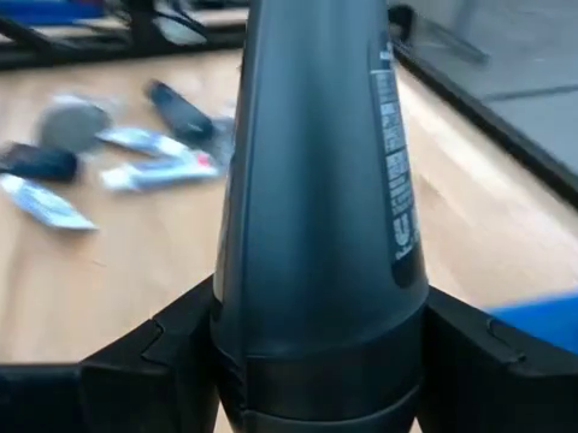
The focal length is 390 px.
The camera's distance to the surface at column 181, row 283 is greater than its distance to the dark navy tube at column 319, row 181 by 22.7 cm.
In camera coordinates, the surface at column 88, row 217 has a depth of 33.4 cm.
Out of the surface at column 199, row 371 and the surface at column 75, row 55, closest to the camera is the surface at column 199, row 371.
The 3D distance between the surface at column 88, row 217 and the dark navy tube at column 319, row 181 comes to 32.4 cm.
From the lens, the surface at column 71, row 159 is about 36.0 cm away.
The depth at the surface at column 228, row 389 is 7.4 cm.
The camera is separated from the surface at column 461, row 205 by 37.4 cm.
The surface at column 199, row 371 and the surface at column 75, row 55 sit about 60.8 cm from each other.
